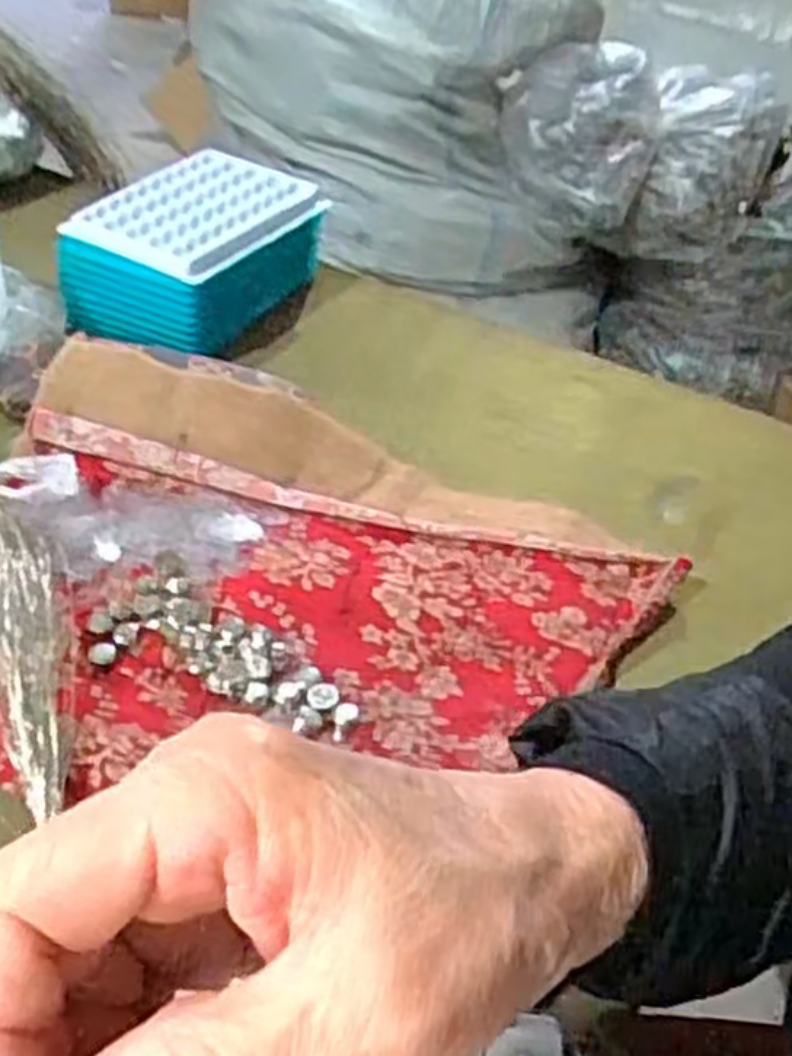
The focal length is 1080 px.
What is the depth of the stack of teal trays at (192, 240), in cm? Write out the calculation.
Edges: (55, 249), (320, 249)
Physical span ~ 15.0 cm
Apparent span = 320 - 55 = 265 px
Depth = focal length * physical span / apparent span = 1080 * 15.0 / 265 = 61.1 cm
